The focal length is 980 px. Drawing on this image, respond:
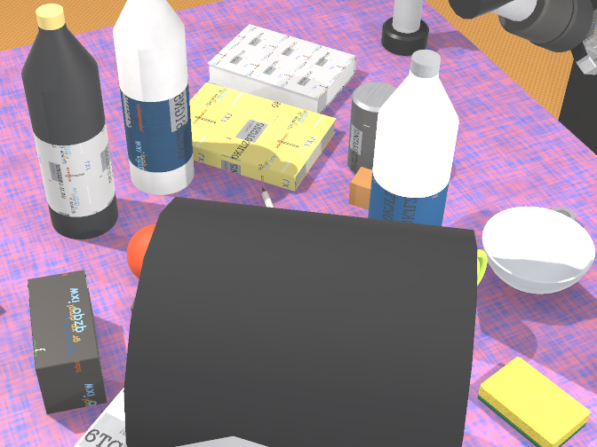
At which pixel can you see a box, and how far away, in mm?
[65,342], 1027 mm

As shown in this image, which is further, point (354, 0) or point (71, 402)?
point (354, 0)

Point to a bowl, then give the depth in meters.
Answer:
(537, 249), 1.251 meters

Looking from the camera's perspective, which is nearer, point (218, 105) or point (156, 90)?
point (156, 90)

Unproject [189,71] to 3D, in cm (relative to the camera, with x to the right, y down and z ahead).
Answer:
(-17.2, -24.1, 153.9)

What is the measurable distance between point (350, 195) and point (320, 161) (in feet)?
0.321

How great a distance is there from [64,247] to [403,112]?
0.483 meters

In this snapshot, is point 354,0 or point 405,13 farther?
point 354,0

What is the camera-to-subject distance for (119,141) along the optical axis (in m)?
1.405

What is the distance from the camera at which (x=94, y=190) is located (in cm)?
120.9

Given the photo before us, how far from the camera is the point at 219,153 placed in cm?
134.9

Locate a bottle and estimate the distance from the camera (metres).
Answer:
(69,129), 1.135 metres

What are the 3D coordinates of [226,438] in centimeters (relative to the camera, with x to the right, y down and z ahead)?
(-2.5, 7.6, 34.4)

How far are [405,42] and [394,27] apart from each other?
0.033 meters

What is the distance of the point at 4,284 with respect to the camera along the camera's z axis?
1.194 m

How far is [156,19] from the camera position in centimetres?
115.8

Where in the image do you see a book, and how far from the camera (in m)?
(282,68), 1.488 m

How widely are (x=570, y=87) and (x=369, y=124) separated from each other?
166.8 cm

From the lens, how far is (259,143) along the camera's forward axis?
1.368 m

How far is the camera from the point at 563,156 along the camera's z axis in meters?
1.401

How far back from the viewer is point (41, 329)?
1039 millimetres
